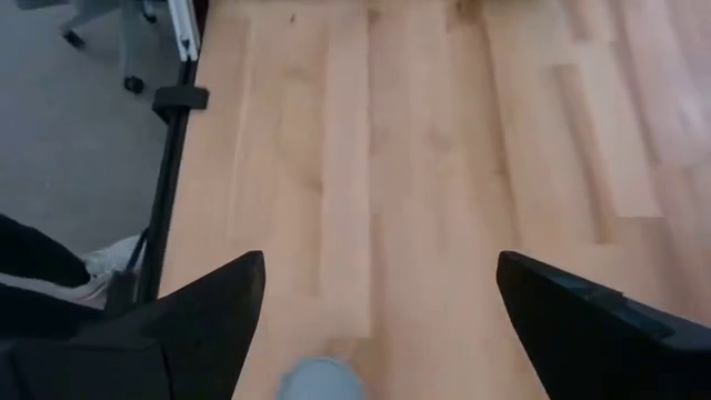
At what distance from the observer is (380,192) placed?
0.354 meters

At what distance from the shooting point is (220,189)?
0.363 metres

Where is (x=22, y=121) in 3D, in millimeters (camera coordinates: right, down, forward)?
(-1314, -324, 1416)

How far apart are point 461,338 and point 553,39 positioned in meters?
0.345

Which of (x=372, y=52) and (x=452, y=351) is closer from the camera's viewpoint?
(x=452, y=351)

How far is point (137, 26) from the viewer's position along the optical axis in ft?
4.965

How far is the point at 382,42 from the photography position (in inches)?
16.36

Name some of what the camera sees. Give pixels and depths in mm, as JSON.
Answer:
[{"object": "can", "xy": [320, 381], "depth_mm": 253}]

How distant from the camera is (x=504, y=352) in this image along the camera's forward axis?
30.1cm

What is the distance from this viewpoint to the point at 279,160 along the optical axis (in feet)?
1.218

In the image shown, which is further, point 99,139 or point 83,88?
point 83,88

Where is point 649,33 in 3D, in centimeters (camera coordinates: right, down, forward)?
(33.4, -19.1, 40.3)

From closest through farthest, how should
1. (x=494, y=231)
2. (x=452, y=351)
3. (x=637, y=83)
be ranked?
(x=452, y=351) → (x=494, y=231) → (x=637, y=83)

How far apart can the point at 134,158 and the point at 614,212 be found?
1468 mm

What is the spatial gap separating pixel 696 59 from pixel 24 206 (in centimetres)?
180.5

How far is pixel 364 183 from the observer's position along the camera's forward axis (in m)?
0.358

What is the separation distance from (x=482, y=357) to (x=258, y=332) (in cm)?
19.3

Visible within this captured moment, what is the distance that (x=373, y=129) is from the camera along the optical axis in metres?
0.378
